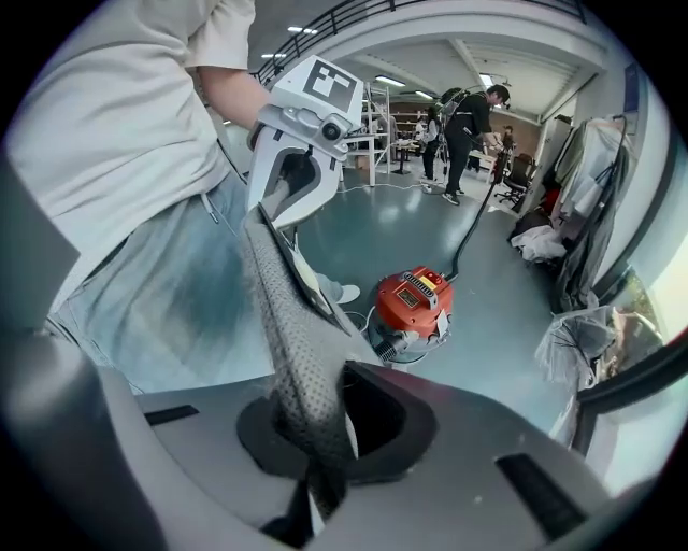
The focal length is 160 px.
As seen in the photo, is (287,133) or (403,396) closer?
(403,396)

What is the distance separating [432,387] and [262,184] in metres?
0.18

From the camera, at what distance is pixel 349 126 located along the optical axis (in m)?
0.13

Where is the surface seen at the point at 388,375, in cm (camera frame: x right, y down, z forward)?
(2.5, 5.7, 8.1)

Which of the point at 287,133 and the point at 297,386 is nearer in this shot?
the point at 297,386

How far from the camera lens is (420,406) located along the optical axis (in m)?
0.05

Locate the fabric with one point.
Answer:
(287, 334)

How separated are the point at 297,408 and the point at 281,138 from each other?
0.20m

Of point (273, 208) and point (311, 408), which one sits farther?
point (273, 208)

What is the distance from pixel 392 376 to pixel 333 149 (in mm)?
198

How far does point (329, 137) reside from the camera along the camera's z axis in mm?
128

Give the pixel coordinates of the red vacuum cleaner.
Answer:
[414,301]

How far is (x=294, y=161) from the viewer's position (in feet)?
0.48

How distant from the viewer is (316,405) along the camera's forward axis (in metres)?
0.07

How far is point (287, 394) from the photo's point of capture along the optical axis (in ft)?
0.23

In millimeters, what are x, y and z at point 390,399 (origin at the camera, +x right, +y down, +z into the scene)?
(21, 58, 63)

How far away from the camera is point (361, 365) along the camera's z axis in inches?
3.75

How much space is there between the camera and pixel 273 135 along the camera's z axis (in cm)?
11.5

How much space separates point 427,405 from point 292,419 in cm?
6.4
